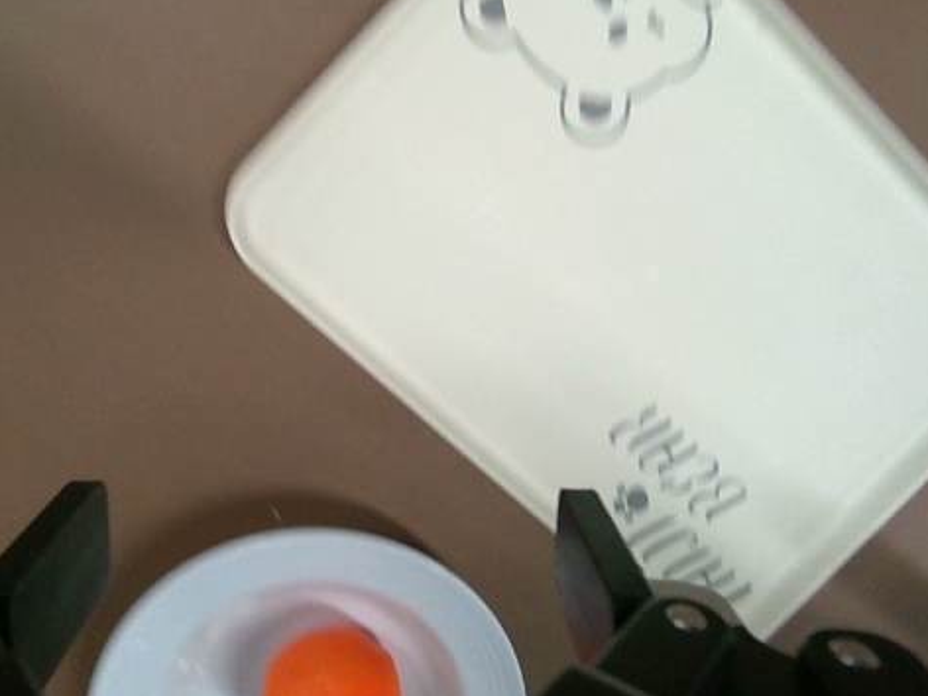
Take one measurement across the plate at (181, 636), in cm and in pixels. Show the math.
Physical size ≈ 18.3 cm
Opposite edges: (126, 616), (494, 616)
Size in the image = 494 − 126 = 368 px
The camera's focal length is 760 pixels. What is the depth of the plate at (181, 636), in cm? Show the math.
Depth = focal length × physical size ÷ size in the image = 760 × 18.3 ÷ 368 = 37.8 cm
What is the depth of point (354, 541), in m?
0.37
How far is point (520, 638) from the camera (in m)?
0.41
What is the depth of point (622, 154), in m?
0.38
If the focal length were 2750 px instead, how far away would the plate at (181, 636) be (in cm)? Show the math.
Depth = focal length × physical size ÷ size in the image = 2750 × 18.3 ÷ 368 = 136.8 cm
